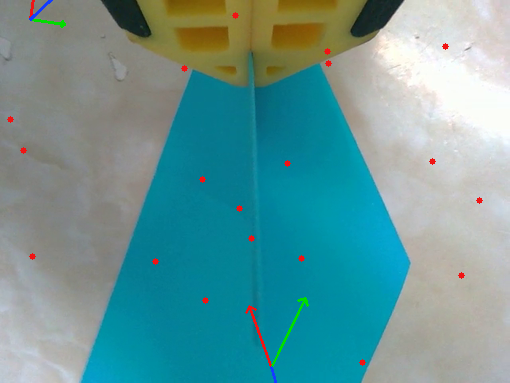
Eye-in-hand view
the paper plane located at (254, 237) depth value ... 113 mm
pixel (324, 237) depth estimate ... 110 mm
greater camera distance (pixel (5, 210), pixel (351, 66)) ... Pixel (5, 210)
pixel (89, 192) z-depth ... 123 mm
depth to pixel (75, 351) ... 125 mm
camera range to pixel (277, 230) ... 112 mm
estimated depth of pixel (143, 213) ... 120 mm
